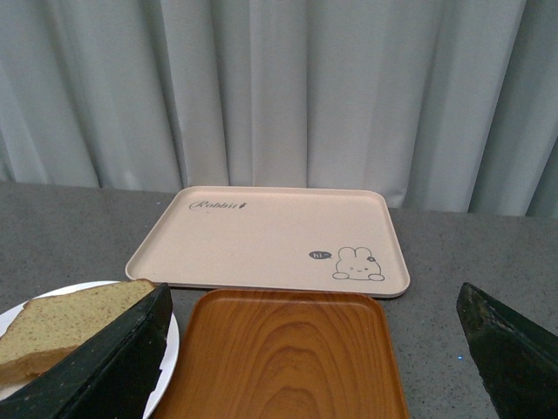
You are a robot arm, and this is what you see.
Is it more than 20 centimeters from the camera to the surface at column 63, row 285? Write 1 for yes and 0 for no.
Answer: 1
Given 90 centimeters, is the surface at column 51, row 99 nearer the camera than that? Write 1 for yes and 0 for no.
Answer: 1
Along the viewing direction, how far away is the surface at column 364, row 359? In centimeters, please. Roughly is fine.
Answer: Its depth is about 36 centimeters.
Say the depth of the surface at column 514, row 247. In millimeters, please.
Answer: About 515 millimeters.
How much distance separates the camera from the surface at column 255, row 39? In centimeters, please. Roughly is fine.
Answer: Somewhere near 51 centimeters.
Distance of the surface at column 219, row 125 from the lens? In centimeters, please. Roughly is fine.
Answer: Close to 60 centimeters.
